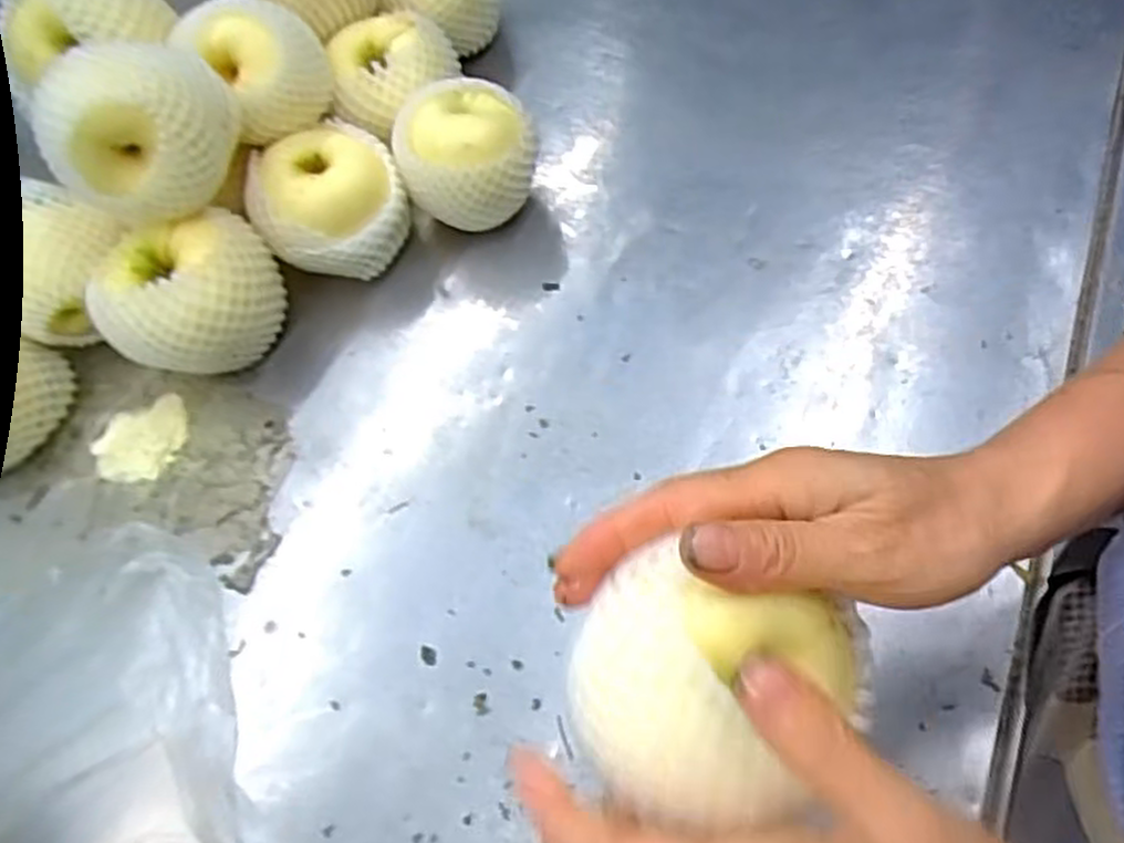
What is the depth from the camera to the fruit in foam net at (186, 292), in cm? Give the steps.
Edges: (84, 293), (287, 293)
Actual size parallel to the image plane ≈ 12.6 cm
Apparent size = 287 − 84 = 203 px
Focal length ≈ 850 px
Depth = focal length × actual size ÷ apparent size = 850 × 12.6 ÷ 203 = 52.8 cm
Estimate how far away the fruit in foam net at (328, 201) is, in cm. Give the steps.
Edges: (244, 202), (409, 202)
Actual size parallel to the image plane ≈ 11.1 cm
Apparent size = 409 − 244 = 165 px
Depth = focal length × actual size ÷ apparent size = 850 × 11.1 ÷ 165 = 57.2 cm
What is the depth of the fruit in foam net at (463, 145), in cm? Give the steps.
Edges: (465, 76), (465, 233)
Actual size parallel to the image plane ≈ 10.7 cm
Apparent size = 233 − 76 = 157 px
Depth = focal length × actual size ÷ apparent size = 850 × 10.7 ÷ 157 = 57.9 cm
